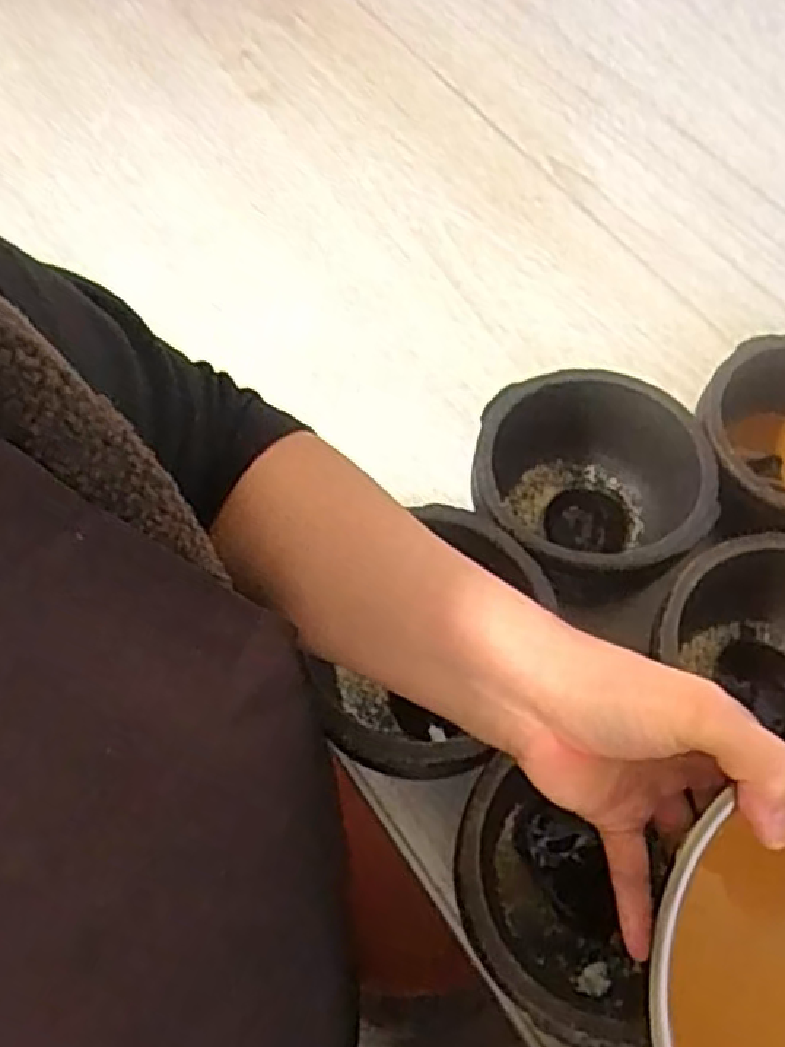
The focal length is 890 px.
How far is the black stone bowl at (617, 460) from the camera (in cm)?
55.5
